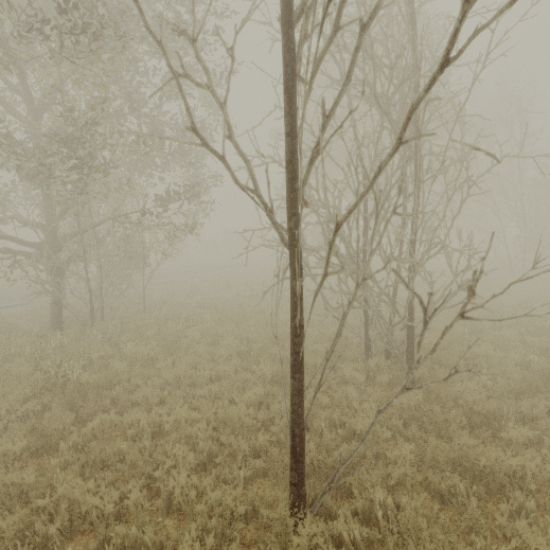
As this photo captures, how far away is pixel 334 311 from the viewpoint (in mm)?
6303

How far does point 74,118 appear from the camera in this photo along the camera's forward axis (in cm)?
883

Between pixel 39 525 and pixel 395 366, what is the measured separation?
704 centimetres

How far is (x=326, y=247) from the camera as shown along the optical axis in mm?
8314

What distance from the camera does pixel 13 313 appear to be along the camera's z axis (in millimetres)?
15192

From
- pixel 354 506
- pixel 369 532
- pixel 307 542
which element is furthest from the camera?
pixel 354 506

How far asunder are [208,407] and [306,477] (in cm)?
243

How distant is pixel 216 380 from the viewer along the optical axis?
837 centimetres

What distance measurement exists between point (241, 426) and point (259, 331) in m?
5.31

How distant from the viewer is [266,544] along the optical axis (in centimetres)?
399

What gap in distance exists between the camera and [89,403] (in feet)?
21.8

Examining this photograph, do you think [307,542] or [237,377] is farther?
[237,377]

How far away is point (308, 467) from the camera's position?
5038 millimetres

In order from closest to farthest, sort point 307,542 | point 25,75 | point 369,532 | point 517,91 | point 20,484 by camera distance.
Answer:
point 307,542 → point 369,532 → point 20,484 → point 25,75 → point 517,91

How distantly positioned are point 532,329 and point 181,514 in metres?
10.7

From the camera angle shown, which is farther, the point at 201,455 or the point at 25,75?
the point at 25,75

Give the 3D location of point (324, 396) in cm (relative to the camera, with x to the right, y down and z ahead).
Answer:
(92, 225, 639)

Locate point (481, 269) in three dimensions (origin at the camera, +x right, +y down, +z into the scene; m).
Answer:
(2.33, -0.07, 3.83)

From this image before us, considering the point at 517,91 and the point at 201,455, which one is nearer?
the point at 201,455

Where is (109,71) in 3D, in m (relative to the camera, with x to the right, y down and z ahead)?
(-3.25, -4.00, 6.48)

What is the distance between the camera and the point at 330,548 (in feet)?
11.9

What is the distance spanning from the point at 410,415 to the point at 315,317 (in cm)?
642

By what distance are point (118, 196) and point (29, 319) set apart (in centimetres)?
597
